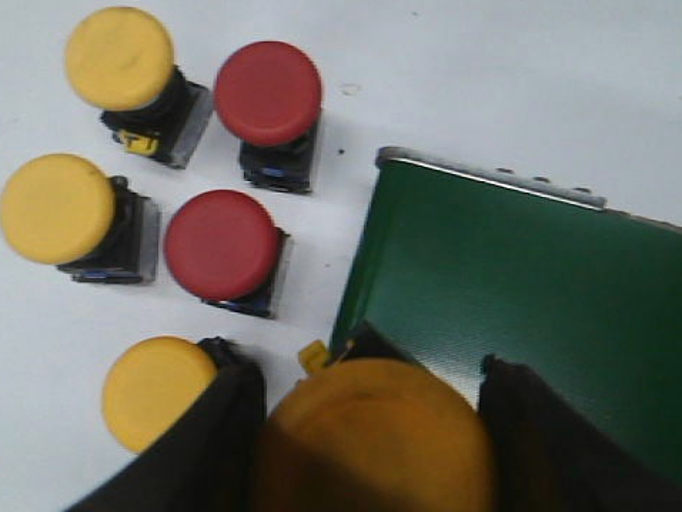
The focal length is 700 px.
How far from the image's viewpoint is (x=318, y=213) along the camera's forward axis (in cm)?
31.8

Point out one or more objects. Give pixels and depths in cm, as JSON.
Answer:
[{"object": "green belt", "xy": [598, 327], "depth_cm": 23.6}, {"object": "yellow button", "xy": [373, 491], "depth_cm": 9.9}]

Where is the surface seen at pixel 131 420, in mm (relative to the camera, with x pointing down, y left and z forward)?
(53, 67, 231)

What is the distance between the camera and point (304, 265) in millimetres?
315

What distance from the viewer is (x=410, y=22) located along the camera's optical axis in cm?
33.2

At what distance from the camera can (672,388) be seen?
0.232 metres

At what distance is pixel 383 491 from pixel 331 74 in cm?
25.9

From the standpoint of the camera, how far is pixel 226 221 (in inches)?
9.44

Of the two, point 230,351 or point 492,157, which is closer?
point 230,351

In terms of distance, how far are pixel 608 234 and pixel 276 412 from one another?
0.562 ft

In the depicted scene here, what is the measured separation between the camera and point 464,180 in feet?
0.805

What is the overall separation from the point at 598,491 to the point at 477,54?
11.22 inches

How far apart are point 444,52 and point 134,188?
0.512 ft

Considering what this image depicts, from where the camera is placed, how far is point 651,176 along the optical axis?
31.7 cm

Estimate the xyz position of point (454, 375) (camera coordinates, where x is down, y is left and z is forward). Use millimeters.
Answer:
(40, -38, 236)

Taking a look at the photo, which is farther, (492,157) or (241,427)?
(492,157)

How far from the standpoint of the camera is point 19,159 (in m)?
0.326

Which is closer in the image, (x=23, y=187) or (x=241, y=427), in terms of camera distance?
(x=241, y=427)
